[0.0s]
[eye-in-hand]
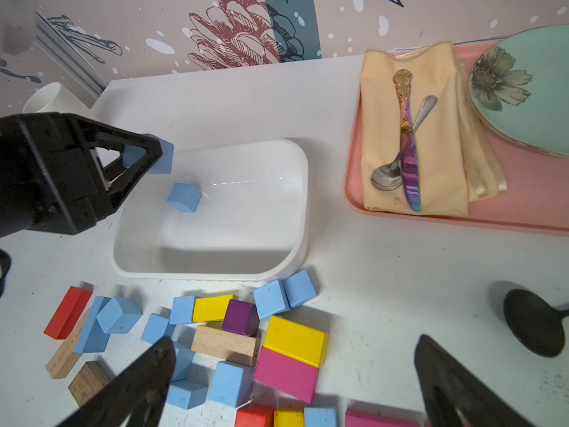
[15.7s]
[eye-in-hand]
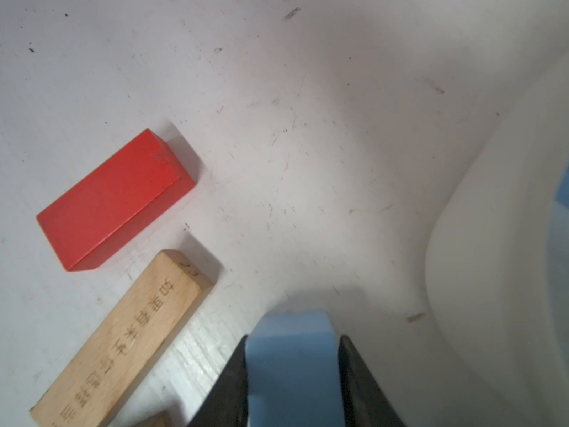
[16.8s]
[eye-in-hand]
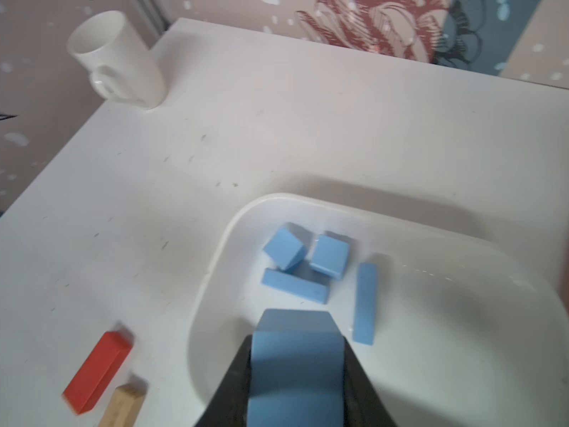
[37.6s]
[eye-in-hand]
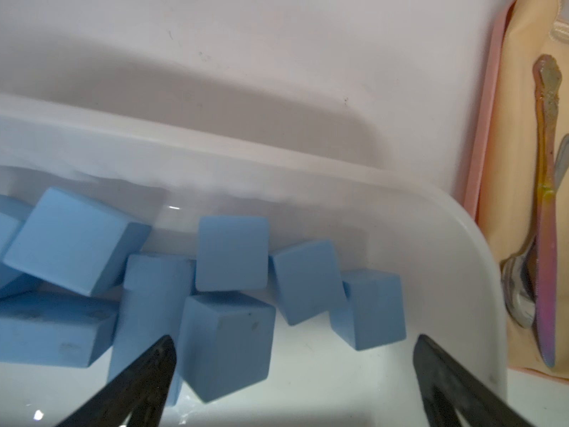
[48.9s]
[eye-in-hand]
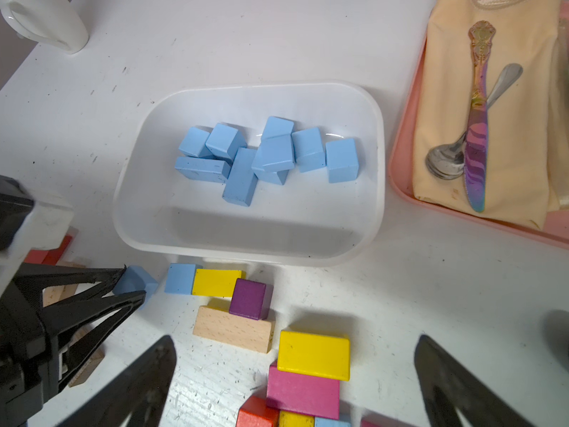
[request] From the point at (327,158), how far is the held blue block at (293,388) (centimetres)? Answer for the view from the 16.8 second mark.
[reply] ~25.3 cm
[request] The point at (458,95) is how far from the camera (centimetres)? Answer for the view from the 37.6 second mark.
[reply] ~18.0 cm
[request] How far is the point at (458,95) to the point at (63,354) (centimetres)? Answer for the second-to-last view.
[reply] ~26.9 cm
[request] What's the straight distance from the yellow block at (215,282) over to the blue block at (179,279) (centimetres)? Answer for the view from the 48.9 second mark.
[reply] ~4.0 cm
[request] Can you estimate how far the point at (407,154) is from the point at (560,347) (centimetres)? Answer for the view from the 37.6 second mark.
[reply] ~16.7 cm
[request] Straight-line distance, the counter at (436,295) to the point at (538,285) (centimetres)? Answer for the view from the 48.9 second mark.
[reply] ~8.3 cm
